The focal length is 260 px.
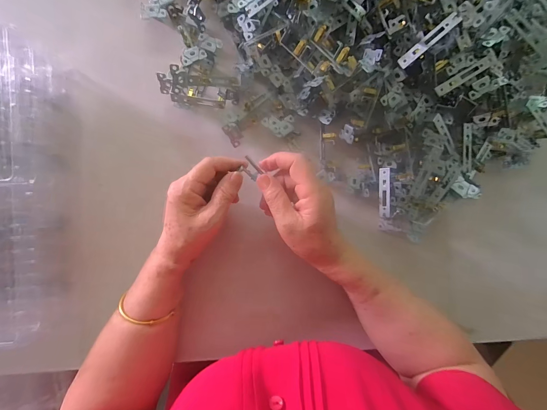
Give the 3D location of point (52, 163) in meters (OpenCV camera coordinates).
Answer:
(-0.276, -0.052, 0.326)

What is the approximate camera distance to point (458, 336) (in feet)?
1.054

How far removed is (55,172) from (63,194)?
2.9 centimetres

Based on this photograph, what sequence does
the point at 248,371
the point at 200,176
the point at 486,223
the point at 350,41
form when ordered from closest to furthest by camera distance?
the point at 248,371 < the point at 200,176 < the point at 350,41 < the point at 486,223

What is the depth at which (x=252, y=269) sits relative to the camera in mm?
373

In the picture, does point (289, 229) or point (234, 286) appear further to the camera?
point (234, 286)

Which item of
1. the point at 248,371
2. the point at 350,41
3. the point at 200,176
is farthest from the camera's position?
the point at 350,41

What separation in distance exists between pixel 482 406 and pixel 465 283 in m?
0.207

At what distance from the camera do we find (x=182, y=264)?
1.013ft

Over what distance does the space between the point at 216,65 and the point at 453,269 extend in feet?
1.566

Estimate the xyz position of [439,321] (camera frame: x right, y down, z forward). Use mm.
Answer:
(201, 141, 318)

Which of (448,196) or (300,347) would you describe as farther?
(448,196)

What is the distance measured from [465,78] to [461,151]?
9.6cm

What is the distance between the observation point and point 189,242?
11.49 inches

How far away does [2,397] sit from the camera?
454mm

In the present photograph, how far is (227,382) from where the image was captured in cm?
23.9

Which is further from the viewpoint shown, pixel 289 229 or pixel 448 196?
pixel 448 196

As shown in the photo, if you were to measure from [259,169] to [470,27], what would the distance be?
11.37 inches

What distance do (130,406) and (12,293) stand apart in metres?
0.186

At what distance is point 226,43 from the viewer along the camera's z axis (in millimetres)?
376

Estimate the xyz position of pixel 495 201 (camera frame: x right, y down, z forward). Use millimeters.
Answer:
(342, -6, 407)

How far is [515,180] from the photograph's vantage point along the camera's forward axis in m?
0.395

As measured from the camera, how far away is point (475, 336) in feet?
1.284
